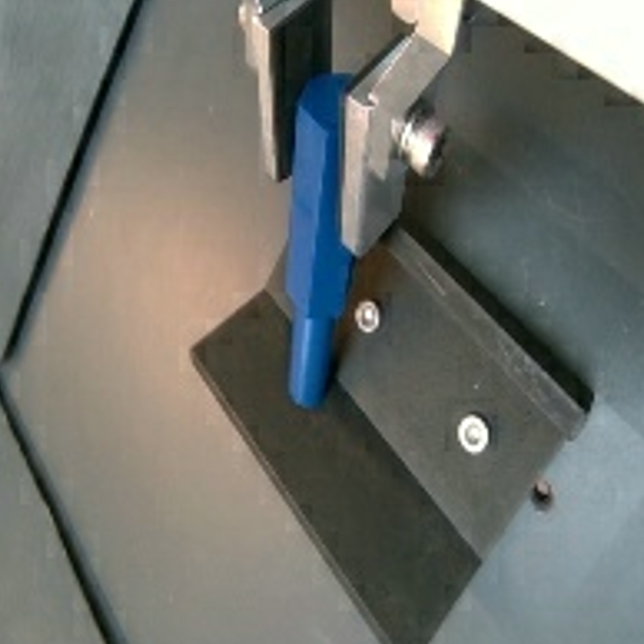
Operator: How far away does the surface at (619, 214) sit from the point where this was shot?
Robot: 17.1 cm
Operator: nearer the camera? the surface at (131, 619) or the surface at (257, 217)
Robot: The surface at (257, 217)
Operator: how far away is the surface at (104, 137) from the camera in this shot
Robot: 29.5 cm
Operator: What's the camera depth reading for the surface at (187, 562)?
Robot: 26.1 cm
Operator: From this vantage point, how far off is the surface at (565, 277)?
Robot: 17.8 cm
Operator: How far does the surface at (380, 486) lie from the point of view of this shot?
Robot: 19.3 cm
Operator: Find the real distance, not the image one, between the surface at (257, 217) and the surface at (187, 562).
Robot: 13.4 cm
